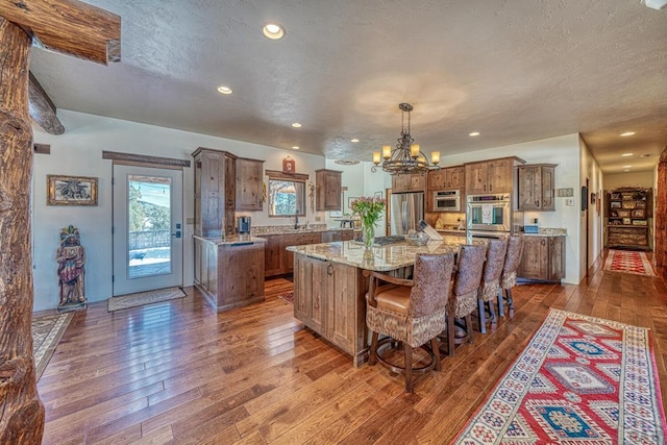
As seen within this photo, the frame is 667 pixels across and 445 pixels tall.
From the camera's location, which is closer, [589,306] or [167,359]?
[167,359]

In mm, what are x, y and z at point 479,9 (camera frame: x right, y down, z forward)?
(1002, -1455, 1867)

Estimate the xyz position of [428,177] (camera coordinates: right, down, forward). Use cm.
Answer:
(231, -109, 661)

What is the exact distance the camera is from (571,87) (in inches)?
118

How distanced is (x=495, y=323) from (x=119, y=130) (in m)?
5.93

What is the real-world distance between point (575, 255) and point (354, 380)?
16.9 feet

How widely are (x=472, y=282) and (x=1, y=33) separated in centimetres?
330

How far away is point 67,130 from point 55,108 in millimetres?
287

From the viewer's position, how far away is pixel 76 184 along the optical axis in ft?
12.8

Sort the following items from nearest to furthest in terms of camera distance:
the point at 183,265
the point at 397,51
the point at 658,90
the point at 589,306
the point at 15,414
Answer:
the point at 15,414, the point at 397,51, the point at 658,90, the point at 589,306, the point at 183,265

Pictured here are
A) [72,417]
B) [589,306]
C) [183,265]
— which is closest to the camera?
[72,417]

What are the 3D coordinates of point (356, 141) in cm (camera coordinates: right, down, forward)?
(46, -161, 540)

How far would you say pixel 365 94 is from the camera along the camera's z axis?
10.5ft

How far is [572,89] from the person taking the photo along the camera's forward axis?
3.06 metres

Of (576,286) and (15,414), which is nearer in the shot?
(15,414)

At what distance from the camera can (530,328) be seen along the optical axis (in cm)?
313

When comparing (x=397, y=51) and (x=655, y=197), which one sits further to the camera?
(x=655, y=197)

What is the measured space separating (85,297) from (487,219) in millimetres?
6952

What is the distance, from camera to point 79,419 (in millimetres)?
1782

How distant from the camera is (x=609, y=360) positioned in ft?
8.09

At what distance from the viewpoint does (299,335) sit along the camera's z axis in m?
2.99

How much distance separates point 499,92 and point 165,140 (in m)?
4.95

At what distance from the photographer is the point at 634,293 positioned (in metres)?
4.44
